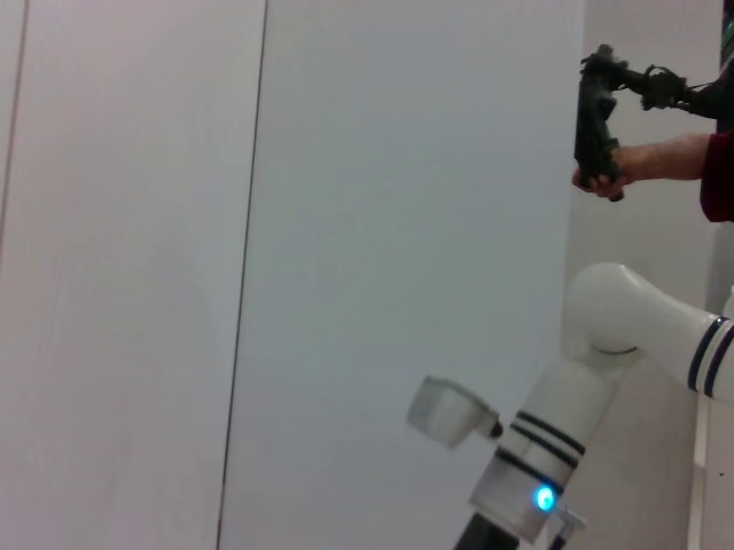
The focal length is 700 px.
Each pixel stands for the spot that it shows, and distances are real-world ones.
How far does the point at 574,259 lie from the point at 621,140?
0.310 metres

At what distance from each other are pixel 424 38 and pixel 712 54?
1.146 metres

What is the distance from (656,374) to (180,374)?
4.348 ft

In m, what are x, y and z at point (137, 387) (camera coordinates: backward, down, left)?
(-0.653, 0.102, 0.207)

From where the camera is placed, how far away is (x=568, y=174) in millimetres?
815

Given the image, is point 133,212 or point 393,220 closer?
point 133,212

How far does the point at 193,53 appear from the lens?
69.7 centimetres

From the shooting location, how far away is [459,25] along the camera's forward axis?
0.831 m

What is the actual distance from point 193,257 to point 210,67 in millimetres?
199

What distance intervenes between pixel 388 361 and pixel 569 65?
405mm

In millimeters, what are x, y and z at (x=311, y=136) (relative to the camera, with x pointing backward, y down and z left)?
(-849, -172, 59)

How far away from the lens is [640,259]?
5.555 ft

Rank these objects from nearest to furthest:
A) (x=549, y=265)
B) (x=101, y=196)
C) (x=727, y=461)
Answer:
(x=101, y=196), (x=549, y=265), (x=727, y=461)

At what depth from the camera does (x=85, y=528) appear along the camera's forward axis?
1.966 ft

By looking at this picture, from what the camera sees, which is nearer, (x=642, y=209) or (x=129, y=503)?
(x=129, y=503)

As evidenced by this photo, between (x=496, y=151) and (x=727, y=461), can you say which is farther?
(x=727, y=461)

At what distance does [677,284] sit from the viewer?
1677 millimetres

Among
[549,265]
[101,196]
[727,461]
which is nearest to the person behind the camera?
[101,196]

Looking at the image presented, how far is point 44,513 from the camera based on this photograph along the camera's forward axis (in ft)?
1.793

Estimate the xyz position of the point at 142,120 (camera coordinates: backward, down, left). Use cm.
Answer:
(-62.3, -14.0, 19.2)

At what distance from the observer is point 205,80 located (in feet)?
2.376

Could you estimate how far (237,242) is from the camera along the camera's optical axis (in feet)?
2.707

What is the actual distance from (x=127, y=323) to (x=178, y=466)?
196 mm
